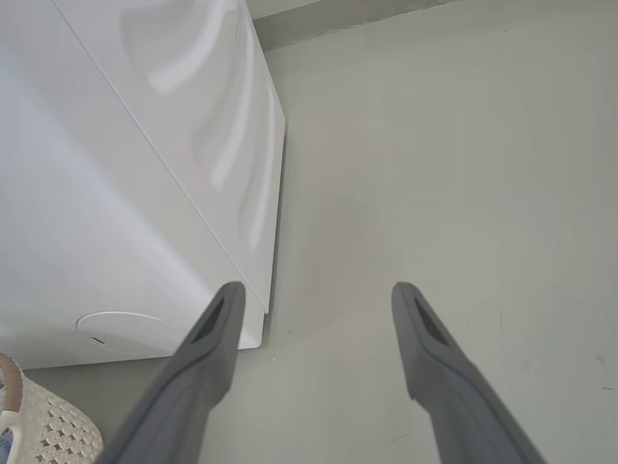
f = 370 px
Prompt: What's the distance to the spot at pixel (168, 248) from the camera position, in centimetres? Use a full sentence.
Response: Along the camera's viewing axis, the spot at pixel (168, 248) is 24.5 centimetres out.

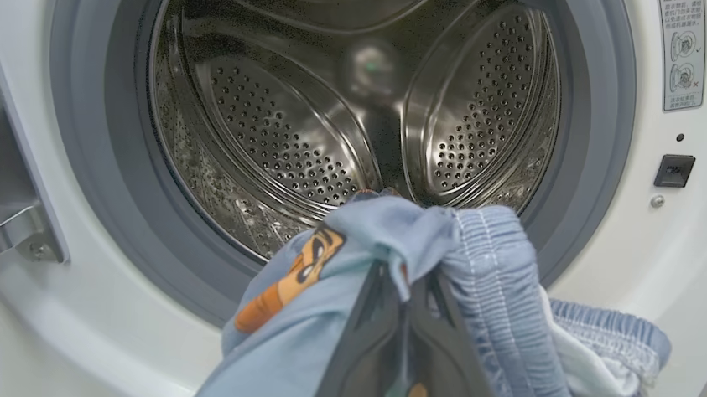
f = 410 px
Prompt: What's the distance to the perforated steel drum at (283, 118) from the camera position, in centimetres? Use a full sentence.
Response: Along the camera's viewing axis, the perforated steel drum at (283, 118) is 56.6 centimetres out.

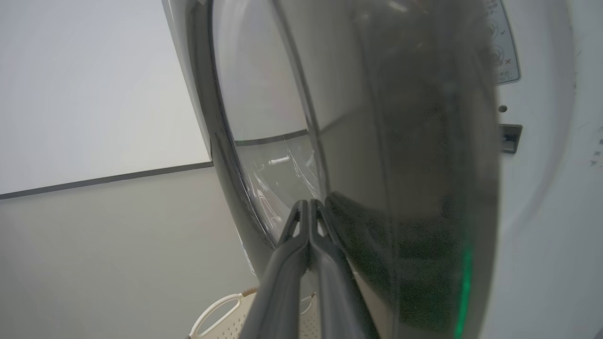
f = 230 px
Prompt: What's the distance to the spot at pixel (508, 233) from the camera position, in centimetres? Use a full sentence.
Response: Along the camera's viewing axis, the spot at pixel (508, 233) is 17.4 centimetres out.

